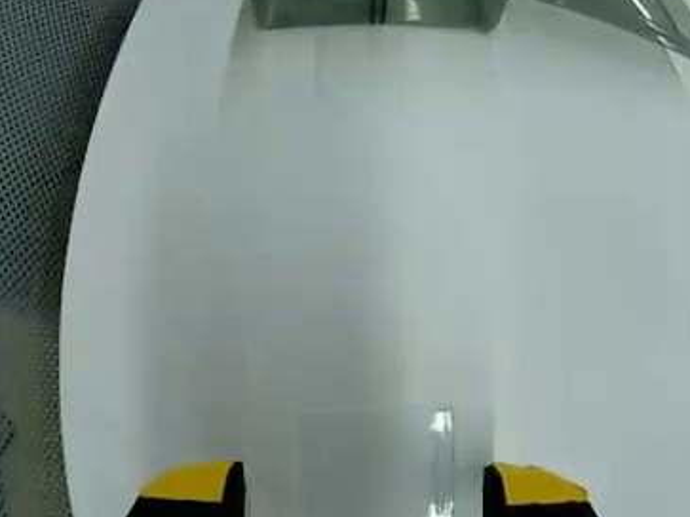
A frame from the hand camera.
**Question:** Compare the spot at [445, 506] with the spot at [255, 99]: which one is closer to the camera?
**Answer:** Pretty sure it's the spot at [445, 506].

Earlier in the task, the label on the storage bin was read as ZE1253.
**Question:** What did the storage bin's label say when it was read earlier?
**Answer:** The storage bin's label read ZE1253.

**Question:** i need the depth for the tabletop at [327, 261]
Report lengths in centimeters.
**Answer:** 14 centimetres or so.

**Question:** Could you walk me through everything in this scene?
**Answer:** A smooth white surface with a curved left edge fills most of the view, with soft grey shadows or reflections across it. Shiny grey-green, see-through-looking pieces sit along the top, and a small clear glossy strip catches the light near the bottom. Two yellow-and-black gripper tips reach in from below, and a dark mesh-like material shows on the left.

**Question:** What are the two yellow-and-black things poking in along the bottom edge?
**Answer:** The gripper's finger tips.

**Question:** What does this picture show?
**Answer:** A gripper with yellow-and-black tips is held over a white surface with some shiny, transparent-looking items on it.

